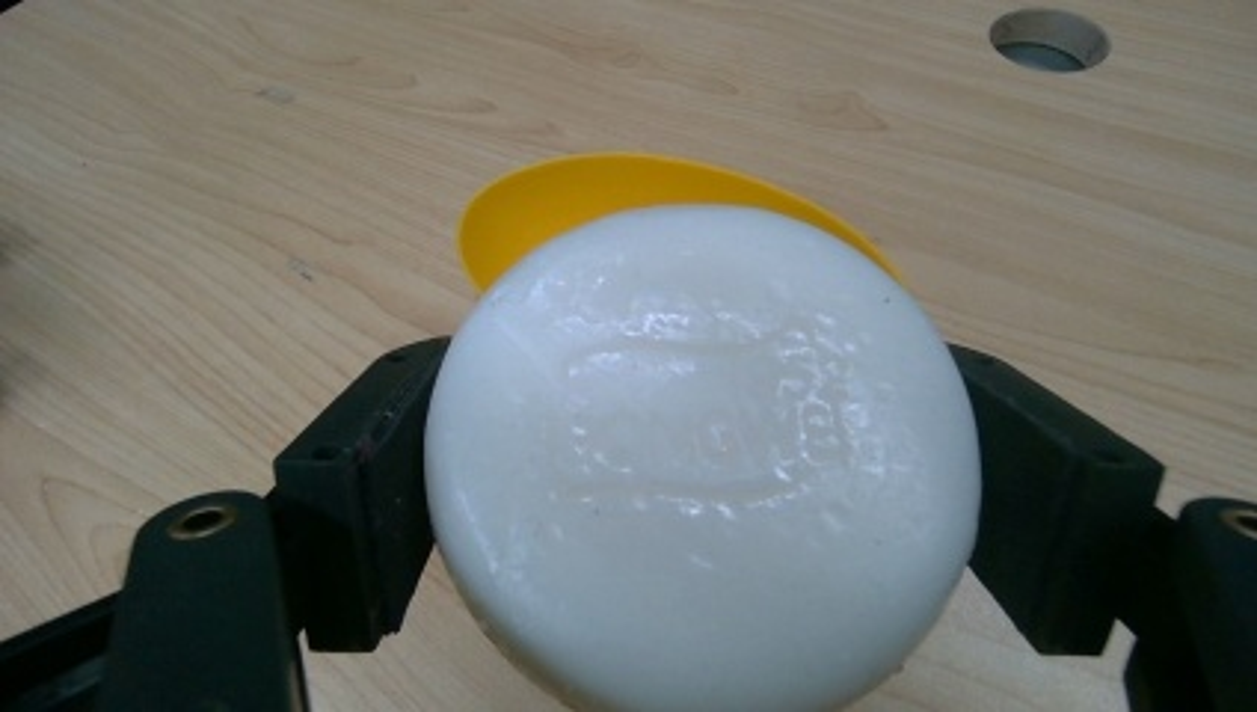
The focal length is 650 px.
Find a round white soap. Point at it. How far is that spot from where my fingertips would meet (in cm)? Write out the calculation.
Where the fingertips would meet: pixel (678, 393), depth ~ 11.2 cm
Round white soap: pixel (701, 458), depth ~ 6.8 cm
Forward = object depth - fingertip depth = 6.8 - 11.2 = -4.4 cm
Right of the fingertips ~ -0.1 cm
Down from the fingertips ~ 0.4 cm
Straight-line distance = sqrt(forward**2 + right**2 + down**2) = sqrt((-4.4)**2 + (-0.1)**2 + 0.4**2) = 4.4 cm
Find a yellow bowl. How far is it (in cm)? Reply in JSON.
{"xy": [573, 188], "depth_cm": 19.5}
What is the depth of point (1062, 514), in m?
0.069
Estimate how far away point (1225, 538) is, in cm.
6.0
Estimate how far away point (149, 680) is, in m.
0.046
